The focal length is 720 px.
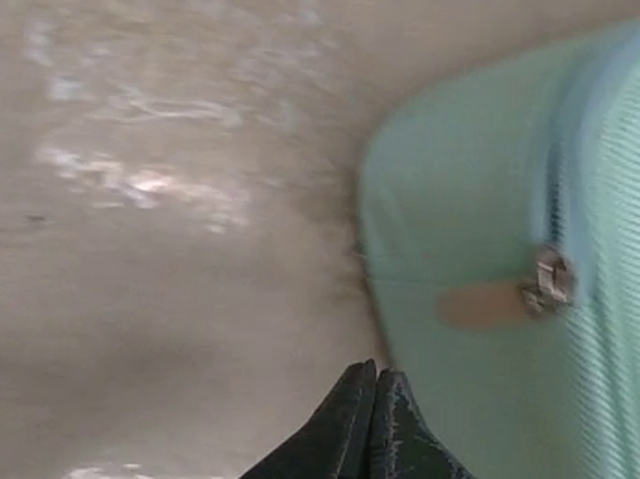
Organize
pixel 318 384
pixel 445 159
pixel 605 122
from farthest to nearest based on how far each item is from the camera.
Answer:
pixel 318 384 → pixel 445 159 → pixel 605 122

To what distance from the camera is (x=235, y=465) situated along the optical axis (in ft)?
0.673

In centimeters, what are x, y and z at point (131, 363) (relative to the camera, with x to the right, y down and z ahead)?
(-4.8, 3.2, 19.3)

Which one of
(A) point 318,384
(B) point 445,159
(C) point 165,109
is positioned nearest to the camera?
(B) point 445,159

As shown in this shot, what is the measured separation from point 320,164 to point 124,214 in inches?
2.23

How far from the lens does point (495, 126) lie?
0.157 meters

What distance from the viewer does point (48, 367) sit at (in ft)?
0.605

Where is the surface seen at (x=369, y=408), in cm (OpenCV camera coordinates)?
(0.8, 2.7, 11.6)

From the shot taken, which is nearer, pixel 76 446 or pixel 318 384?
pixel 76 446

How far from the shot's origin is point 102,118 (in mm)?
188

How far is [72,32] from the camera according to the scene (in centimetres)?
18.5

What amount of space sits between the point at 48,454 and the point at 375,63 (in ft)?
0.459

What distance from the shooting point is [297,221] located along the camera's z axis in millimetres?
211

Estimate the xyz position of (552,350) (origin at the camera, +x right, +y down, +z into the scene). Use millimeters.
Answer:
(48, 23, 142)

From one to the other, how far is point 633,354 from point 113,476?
5.26 inches

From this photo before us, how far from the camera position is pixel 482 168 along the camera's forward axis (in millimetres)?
156

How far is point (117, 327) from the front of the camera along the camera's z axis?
0.627 ft

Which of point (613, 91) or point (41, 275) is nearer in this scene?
point (613, 91)

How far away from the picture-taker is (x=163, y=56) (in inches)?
7.63

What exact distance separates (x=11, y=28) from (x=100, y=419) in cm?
9.7

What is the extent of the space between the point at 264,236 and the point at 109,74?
58 mm
